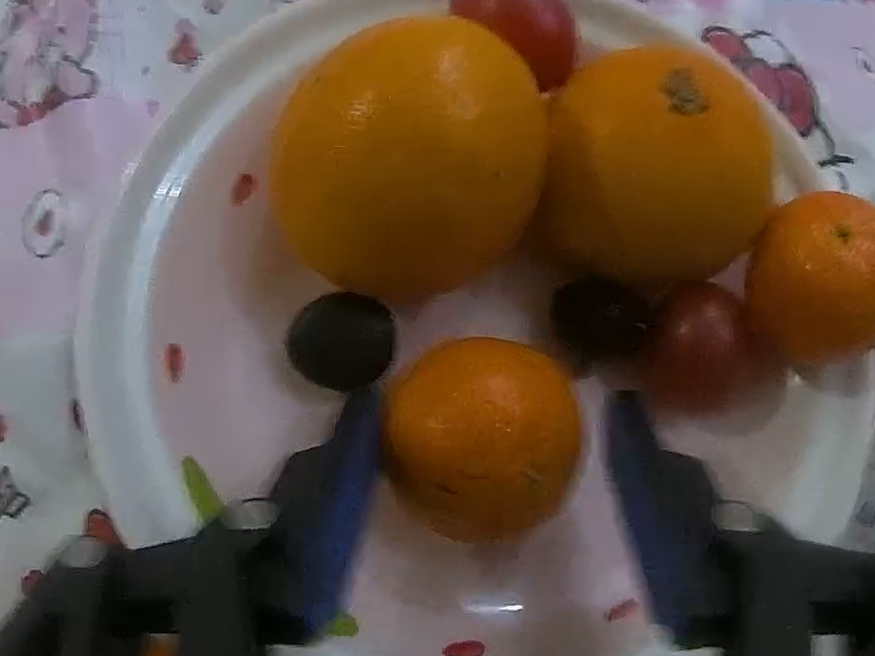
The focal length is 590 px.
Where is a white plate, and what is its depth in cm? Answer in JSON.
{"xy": [124, 311], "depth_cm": 11.2}
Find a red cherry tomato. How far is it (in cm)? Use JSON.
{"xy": [517, 23], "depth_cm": 13.3}
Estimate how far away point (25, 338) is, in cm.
11.3
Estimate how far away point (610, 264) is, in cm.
13.2
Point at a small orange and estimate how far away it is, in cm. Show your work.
Position in the image: (483, 440)
Edge pixels: (382, 440), (582, 440)
Size in the image = 582 - 382 = 200 px
Physical size ~ 3.7 cm
Depth = focal length * physical size / size in the image = 590 * 3.7 / 200 = 10.9 cm
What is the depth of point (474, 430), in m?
0.100
